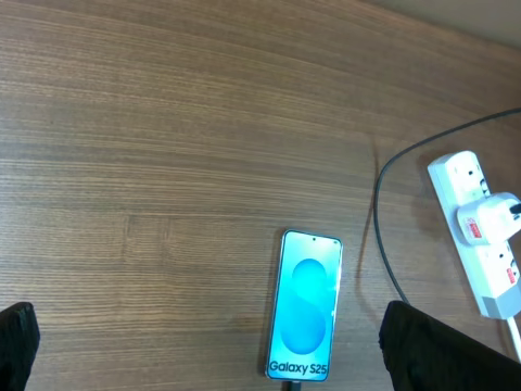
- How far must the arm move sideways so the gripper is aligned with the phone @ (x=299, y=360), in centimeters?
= right by 8.8
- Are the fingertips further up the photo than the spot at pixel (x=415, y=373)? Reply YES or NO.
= YES
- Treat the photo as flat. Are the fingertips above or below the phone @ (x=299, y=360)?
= above
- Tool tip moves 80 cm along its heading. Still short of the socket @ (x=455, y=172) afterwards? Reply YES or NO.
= NO
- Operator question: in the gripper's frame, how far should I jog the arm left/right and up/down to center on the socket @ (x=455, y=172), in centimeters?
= right by 29.4, then down by 8.6
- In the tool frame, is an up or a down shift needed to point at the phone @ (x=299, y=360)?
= down
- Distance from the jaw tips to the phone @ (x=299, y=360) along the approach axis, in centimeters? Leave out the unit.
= 17.1
